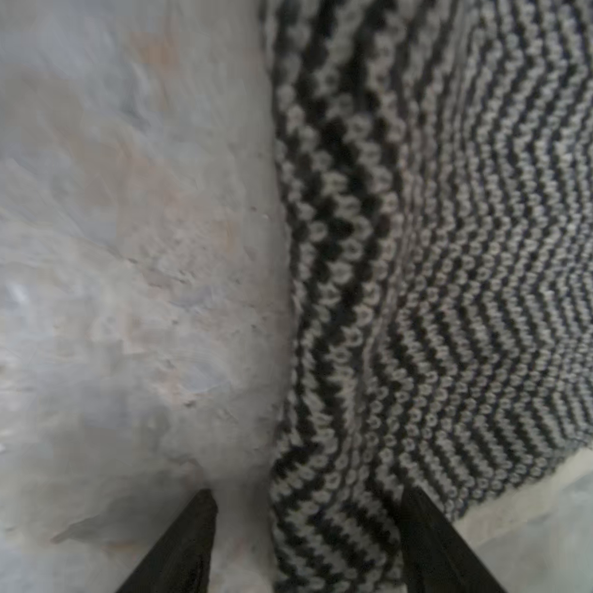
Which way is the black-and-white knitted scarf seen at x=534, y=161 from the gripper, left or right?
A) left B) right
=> B
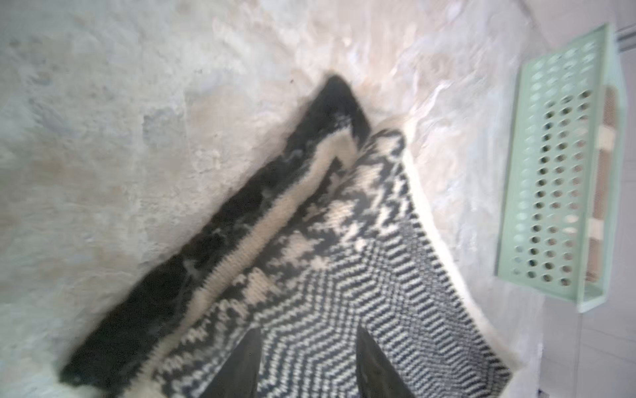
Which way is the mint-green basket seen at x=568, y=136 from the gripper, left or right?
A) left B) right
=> B
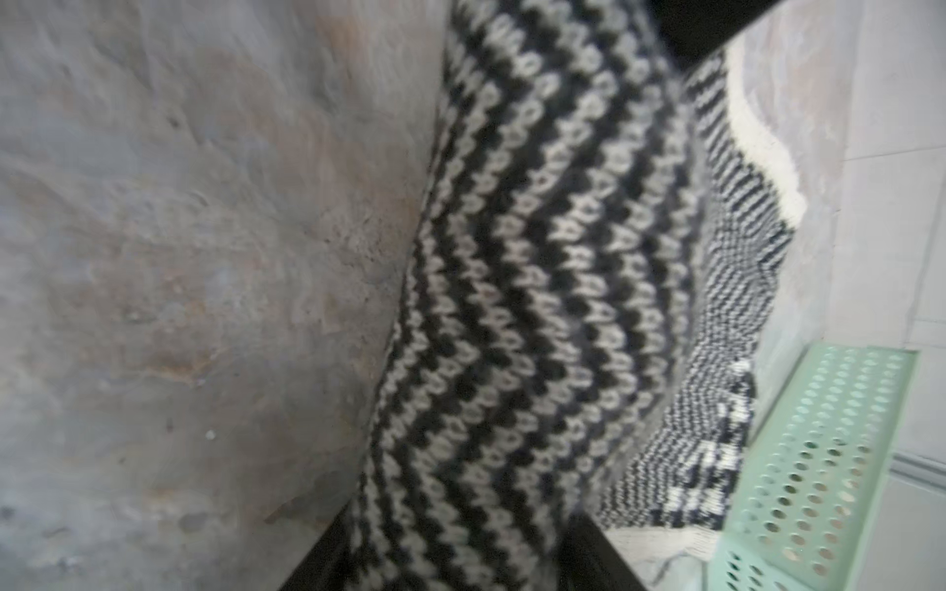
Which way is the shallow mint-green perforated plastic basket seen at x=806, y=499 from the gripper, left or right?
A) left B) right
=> B
